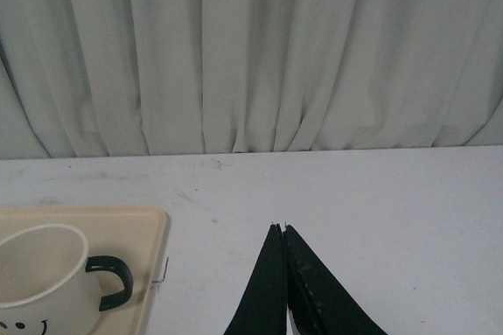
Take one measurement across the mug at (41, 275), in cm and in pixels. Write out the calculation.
True size ≈ 11.8 cm
Edges: (8, 237), (89, 331)
Apparent size = sqrt((89 - 8)^2 + (331 - 237)^2) = 124 px
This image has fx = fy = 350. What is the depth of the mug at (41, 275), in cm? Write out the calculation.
Depth = focal length * true size / apparent size = 350 * 11.8 / 124 = 33.3 cm
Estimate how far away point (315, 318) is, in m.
0.068
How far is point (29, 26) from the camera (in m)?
0.453
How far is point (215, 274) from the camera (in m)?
0.408
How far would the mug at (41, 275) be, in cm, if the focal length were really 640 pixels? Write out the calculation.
Depth = focal length * true size / apparent size = 640 * 11.8 / 124 = 60.9 cm
